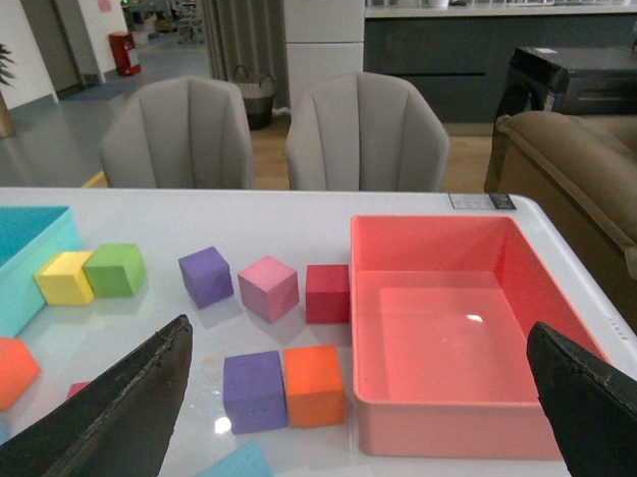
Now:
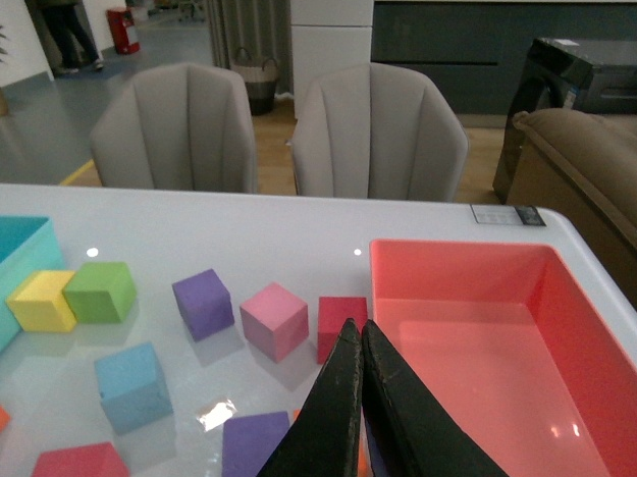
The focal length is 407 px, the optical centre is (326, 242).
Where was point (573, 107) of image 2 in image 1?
[552, 109]
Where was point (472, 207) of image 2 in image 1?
[450, 195]
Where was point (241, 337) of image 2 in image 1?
[239, 305]
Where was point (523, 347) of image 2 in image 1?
[489, 306]
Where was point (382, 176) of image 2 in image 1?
[372, 175]
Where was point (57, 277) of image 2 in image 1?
[77, 256]
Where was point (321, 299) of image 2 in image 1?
[309, 266]
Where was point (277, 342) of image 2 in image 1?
[271, 303]
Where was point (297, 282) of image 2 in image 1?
[289, 261]
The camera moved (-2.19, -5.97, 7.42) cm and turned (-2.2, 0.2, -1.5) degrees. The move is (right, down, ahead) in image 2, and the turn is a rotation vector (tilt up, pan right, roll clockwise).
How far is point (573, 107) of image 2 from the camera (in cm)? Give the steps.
Same point in image 1: (552, 109)
Lens distortion: small
With the camera's turn undone = (552, 109) rotated by (2.2, -0.2, 1.5) degrees = (557, 98)
Disparity in x = 557 - 573 = -16 px
Pixels from centre = 557 - 326 = 231 px
Depth = (focal length * move right - pixels from centre * move ahead) / disparity = (407 * (-2.19) - 231 * 7.42) / (-16) = (-891.33 - 1714.02) / (-16) = -2605.35 / (-16) = 162.8 cm
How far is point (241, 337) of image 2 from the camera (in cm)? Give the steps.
Same point in image 1: (239, 305)
Lens distortion: small
With the camera's turn undone = (239, 305) rotated by (2.2, -0.2, 1.5) degrees = (237, 287)
Disparity in y = 287 - 337 = -50 px
Pixels from centre = 287 - 242 = 45 px
Depth = (focal length * move down - pixels from centre * move ahead) / disparity = (407 * (-5.97) - 45 * 7.42) / (-50) = (-2429.79 - 333.9) / (-50) = -2763.69 / (-50) = 55.3 cm
